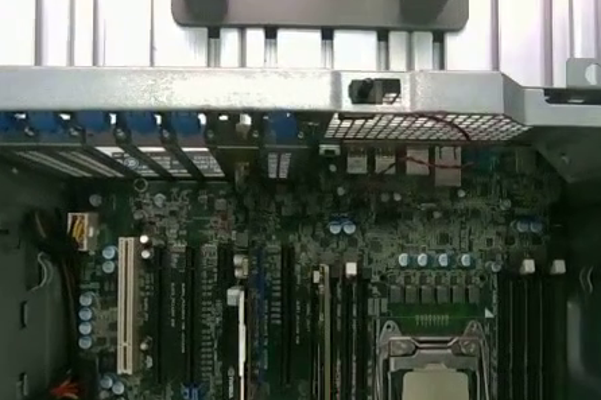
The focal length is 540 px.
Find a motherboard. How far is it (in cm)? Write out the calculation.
Pixel: (328, 334)
Opposite edges: (79, 345), (502, 314)
Apparent size = √((502 - 79)² + (345 - 314)²) = 424 px
Actual size ≈ 27.5 cm
Distance = focal length · actual size / apparent size = 540 · 27.5 / 424 = 35.0 cm
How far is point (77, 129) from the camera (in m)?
0.238
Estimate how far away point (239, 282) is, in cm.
34.4
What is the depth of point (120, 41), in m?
0.369
